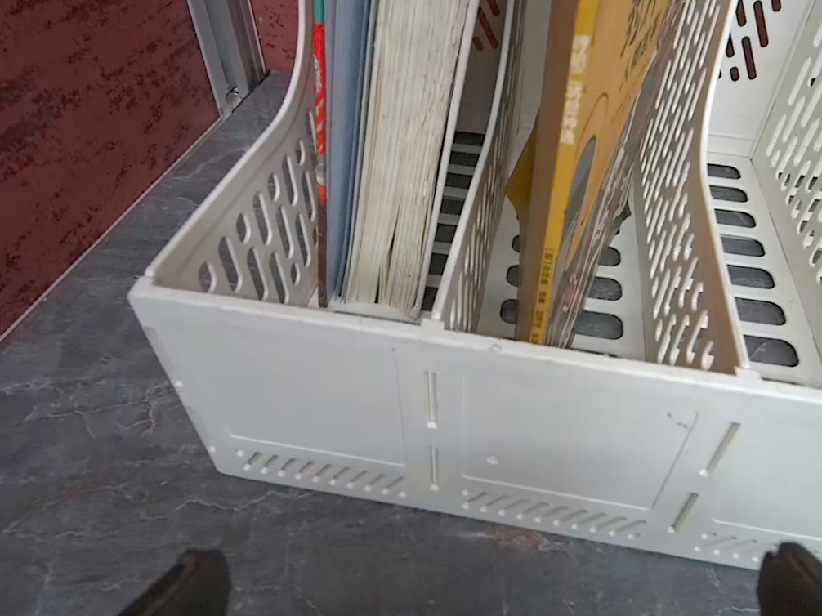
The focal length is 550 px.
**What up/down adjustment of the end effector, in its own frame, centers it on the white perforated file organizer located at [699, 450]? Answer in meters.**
down: 0.026 m

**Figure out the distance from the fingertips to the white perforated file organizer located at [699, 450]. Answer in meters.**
about 0.082 m

